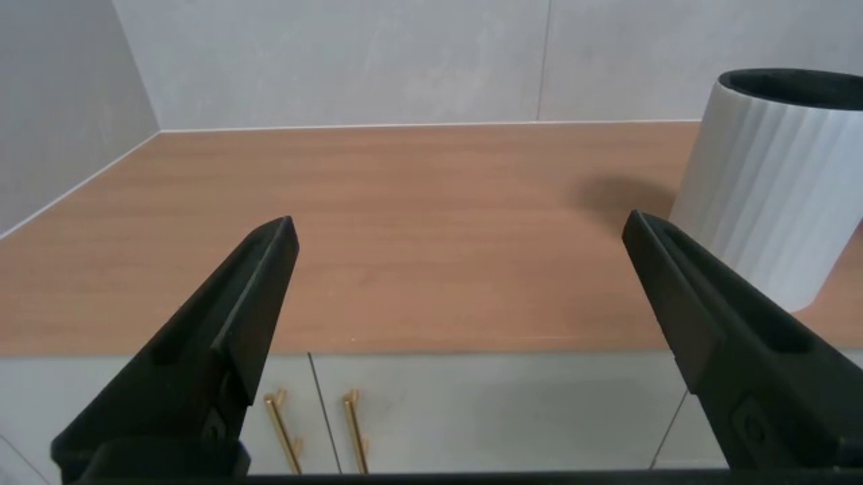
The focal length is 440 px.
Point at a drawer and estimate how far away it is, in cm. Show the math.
Position in the image: (480, 411)
Edges: (328, 413), (675, 411)
Apparent size = sqrt((675 - 328)^2 + (413 - 411)^2) = 347 px
Real size ≈ 36.0 cm
Distance from the camera = focal length * real size / apparent size = 440 * 36.0 / 347 = 45.6 cm
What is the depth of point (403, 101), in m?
0.828
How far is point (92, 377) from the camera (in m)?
0.409
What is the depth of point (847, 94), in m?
0.358
